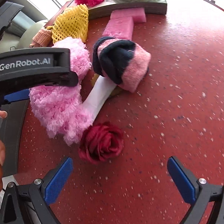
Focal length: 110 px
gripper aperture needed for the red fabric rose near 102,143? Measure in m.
approximately 0.053 meters
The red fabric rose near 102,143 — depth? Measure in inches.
approximately 4.5 inches
